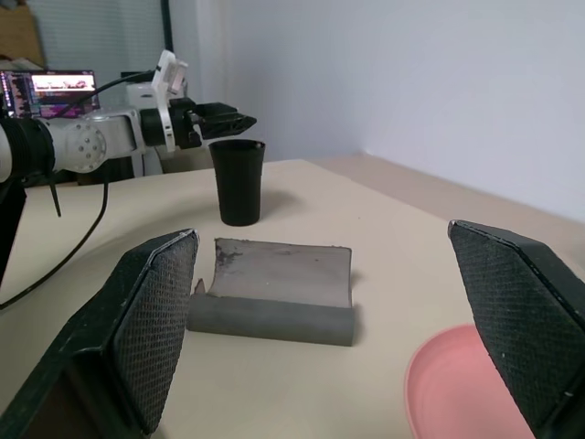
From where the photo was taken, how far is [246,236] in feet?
1.708

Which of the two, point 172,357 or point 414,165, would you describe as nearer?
point 172,357

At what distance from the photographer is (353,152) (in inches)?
36.57

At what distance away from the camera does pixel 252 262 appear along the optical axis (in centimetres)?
39.1

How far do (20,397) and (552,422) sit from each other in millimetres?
88

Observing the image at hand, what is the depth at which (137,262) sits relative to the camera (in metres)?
0.073

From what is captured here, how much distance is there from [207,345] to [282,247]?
0.412 ft

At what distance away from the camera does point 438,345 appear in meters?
0.300

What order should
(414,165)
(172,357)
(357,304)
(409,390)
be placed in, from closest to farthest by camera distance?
(172,357) < (409,390) < (357,304) < (414,165)

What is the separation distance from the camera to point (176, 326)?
0.270 feet

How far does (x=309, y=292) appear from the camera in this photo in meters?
0.384

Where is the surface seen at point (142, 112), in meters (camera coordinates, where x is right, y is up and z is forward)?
(-0.184, 0.137, 0.454)

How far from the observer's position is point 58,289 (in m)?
0.386

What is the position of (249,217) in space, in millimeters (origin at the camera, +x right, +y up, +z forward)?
(-56, 4, 546)

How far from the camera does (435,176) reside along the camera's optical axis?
0.804 metres

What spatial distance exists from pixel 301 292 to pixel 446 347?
14.9 centimetres

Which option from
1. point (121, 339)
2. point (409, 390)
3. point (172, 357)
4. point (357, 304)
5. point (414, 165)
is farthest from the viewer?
point (414, 165)

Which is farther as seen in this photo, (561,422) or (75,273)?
(75,273)

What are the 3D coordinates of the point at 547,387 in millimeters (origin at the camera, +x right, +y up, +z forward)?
(47, -30, 64)

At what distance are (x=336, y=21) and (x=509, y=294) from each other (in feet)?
3.126

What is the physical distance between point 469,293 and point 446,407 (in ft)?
0.682

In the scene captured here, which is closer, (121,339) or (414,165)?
(121,339)
